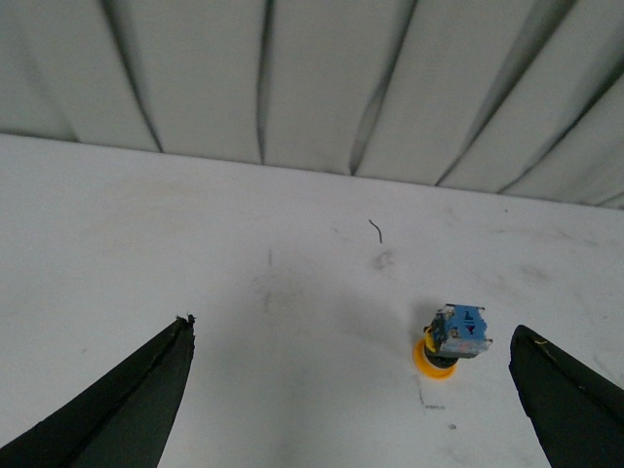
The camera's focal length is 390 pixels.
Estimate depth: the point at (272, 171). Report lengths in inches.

19.1 inches

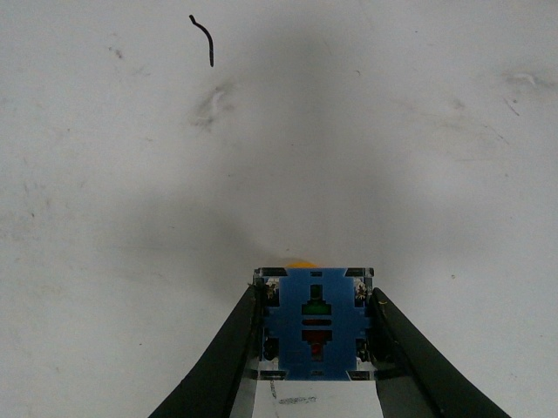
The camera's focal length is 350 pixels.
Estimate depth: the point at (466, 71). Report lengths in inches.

7.7 inches

